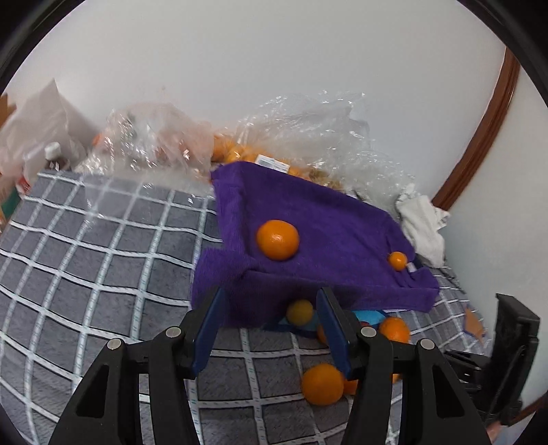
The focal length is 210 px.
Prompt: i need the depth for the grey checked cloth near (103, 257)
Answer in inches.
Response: 5.6

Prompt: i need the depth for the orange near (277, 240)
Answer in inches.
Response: 7.9

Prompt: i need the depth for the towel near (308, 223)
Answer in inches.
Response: 12.0

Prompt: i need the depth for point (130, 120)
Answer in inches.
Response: 8.3

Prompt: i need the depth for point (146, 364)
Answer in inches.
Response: 2.3

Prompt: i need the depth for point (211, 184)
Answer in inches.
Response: 10.0

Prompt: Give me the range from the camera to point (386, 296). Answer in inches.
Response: 8.3

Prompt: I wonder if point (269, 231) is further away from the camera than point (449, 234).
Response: no

